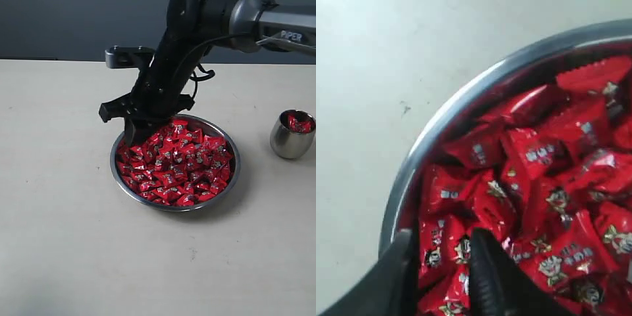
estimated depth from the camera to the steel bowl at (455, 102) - 169 mm
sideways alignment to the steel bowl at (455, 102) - 6 mm right
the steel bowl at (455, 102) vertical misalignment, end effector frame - 38 mm up
